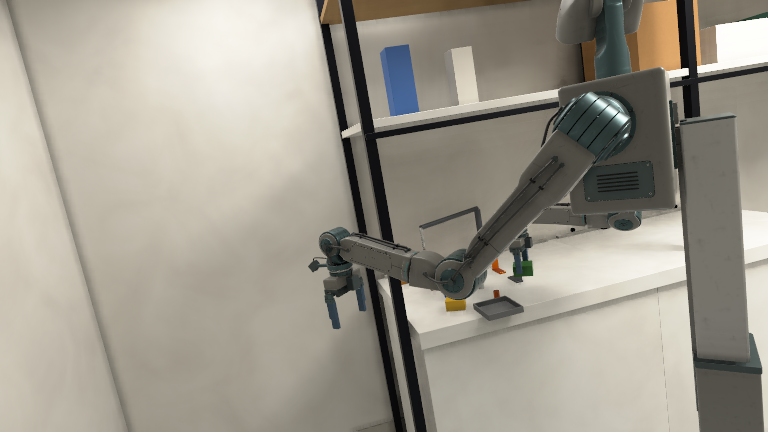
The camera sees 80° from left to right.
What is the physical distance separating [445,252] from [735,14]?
2.07 meters

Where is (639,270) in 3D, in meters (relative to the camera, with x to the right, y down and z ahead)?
(0.979, 0.209, 1.767)

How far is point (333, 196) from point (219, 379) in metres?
1.01

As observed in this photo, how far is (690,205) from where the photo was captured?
0.93 metres

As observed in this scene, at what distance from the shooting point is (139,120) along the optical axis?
1.96 metres

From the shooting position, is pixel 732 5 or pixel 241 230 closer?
pixel 241 230

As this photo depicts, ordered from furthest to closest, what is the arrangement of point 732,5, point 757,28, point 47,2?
point 732,5 → point 757,28 → point 47,2

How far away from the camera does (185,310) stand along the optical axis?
6.869 feet

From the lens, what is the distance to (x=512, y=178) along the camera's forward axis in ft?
7.73

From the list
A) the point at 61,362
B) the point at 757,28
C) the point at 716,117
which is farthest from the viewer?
the point at 757,28

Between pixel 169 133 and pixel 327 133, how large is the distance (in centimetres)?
68.1

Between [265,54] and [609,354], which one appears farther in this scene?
[265,54]

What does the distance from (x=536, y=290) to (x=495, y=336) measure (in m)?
0.26

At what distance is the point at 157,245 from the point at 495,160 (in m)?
1.64

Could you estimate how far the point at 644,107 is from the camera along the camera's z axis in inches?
34.24

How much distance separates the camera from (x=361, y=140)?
7.125 ft

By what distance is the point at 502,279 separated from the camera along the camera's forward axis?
1937 millimetres

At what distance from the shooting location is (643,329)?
5.778 feet

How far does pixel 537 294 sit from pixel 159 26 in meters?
1.88

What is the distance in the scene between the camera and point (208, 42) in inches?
78.14

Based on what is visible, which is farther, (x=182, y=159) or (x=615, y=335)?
(x=182, y=159)

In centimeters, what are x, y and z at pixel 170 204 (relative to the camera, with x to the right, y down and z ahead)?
(-93.9, -5.1, 202.8)

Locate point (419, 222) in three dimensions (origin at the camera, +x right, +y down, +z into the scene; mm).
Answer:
(175, 32, 2279)
